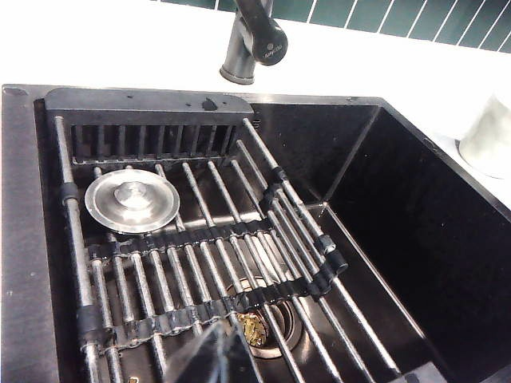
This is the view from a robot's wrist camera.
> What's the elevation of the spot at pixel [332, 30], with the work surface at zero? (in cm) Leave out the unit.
5.0
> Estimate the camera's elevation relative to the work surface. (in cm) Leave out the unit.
22.2
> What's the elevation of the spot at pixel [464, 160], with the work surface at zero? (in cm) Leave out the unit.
0.0
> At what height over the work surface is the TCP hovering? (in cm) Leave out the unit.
13.1
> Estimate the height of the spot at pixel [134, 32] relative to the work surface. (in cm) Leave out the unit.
1.6
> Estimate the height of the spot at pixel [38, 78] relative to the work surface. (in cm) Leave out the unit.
0.0
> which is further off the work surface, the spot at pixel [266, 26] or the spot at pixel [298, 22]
spot at pixel [266, 26]
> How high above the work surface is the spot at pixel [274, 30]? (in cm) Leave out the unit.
9.2
